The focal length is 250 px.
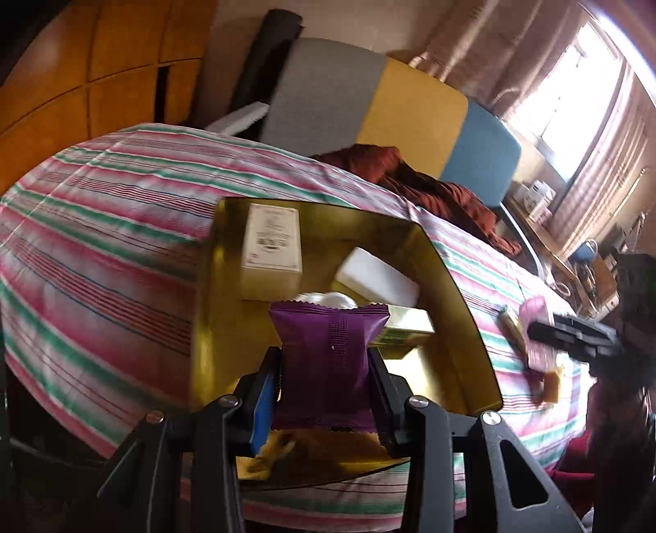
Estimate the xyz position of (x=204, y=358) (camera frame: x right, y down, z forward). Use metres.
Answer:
(-0.096, 0.059, 0.185)

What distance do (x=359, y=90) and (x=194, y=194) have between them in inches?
32.06

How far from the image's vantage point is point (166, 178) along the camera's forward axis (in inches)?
13.09

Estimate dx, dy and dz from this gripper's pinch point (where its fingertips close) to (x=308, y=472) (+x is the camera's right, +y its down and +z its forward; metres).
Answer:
(-0.010, 0.108, 0.024)

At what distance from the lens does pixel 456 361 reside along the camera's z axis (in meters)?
0.265

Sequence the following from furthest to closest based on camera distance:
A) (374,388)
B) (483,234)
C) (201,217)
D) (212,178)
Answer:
(483,234)
(212,178)
(201,217)
(374,388)

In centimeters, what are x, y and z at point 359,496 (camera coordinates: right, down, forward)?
(3.1, 17.6, 15.6)

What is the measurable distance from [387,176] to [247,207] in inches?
18.30

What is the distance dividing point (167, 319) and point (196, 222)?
146mm

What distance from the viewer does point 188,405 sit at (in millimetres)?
167

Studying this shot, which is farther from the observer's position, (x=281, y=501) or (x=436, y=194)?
(x=436, y=194)

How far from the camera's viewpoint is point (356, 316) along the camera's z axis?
0.359 ft

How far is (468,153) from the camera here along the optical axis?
2.762 ft

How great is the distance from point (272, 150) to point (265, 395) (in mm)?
516

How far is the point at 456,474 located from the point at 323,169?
1.754 ft

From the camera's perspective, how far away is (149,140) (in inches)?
15.73

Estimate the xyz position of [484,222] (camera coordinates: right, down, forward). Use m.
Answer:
(0.485, -0.193, 0.626)

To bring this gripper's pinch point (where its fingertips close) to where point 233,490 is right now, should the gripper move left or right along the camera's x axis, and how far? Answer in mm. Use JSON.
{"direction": "left", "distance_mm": 22}

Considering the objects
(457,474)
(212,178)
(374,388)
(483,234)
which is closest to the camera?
(374,388)

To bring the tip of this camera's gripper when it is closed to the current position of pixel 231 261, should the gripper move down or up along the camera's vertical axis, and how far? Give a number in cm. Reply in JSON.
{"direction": "up", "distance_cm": 6.2}

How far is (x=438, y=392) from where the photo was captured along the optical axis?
0.792ft

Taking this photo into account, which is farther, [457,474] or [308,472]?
[457,474]

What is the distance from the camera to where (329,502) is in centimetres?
14.9

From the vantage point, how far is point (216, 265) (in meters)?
0.259

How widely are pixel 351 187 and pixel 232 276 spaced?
11.96 inches

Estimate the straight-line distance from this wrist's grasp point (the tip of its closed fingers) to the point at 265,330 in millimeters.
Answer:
115

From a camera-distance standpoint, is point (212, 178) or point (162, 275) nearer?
point (162, 275)
